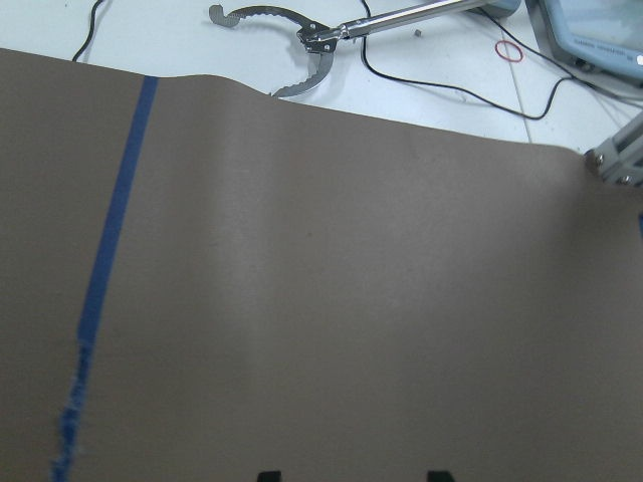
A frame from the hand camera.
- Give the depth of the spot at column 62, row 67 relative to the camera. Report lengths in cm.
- 32.8 centimeters
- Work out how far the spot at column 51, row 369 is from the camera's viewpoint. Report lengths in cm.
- 23.7 centimeters
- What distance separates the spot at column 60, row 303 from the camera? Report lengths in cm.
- 25.3 centimeters
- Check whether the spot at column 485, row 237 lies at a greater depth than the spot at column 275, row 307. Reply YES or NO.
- YES
